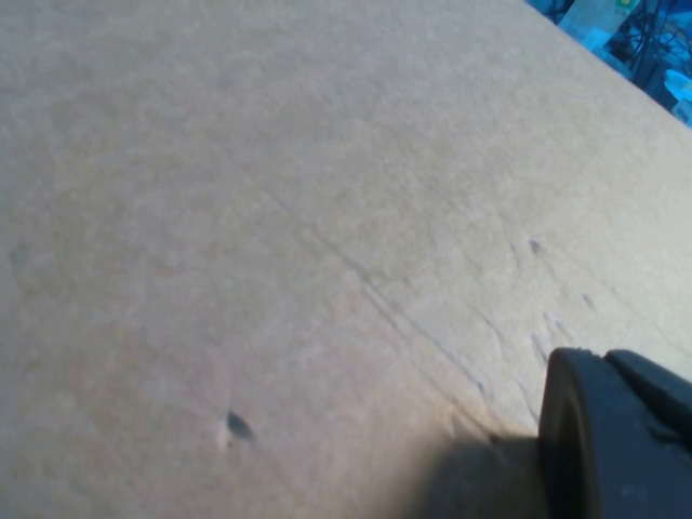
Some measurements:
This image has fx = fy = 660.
foreground pick, point (596, 413) vs point (534, 453) = point (596, 413)
farther target (point (554, 462), point (626, 501)) = point (554, 462)
est. distance point (596, 413) to point (637, 488) (cm) = 1.7
point (541, 467) range from camera (cm) = 11.7
point (636, 395) z distance from camera (cm) = 10.0
estimated 3D distance, point (636, 395) to point (626, 501) (cm) = 3.0
distance point (534, 453) to point (554, 462) (cm) = 1.4
sensor-to-point (637, 488) distance (cm) = 7.5
